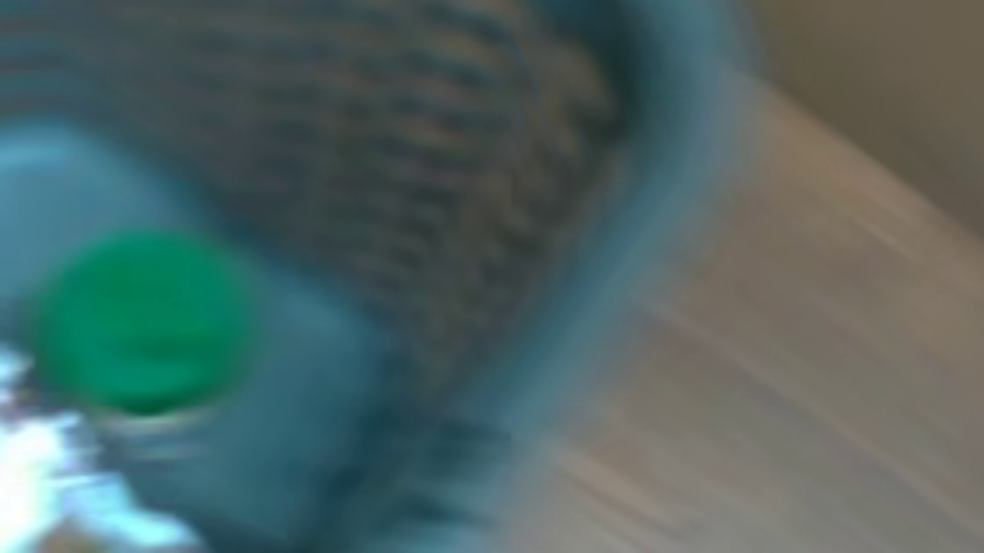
- depth to the green-lidded jar (metres): 0.404
- width (the green-lidded jar) (metres): 0.072
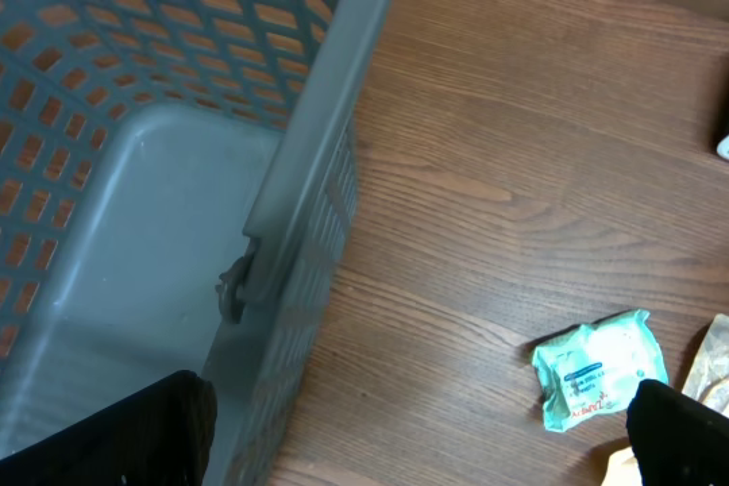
- depth to the packet seen at (x=594, y=363) (metres): 0.366
- width (the packet seen at (x=594, y=363)) (metres): 0.074
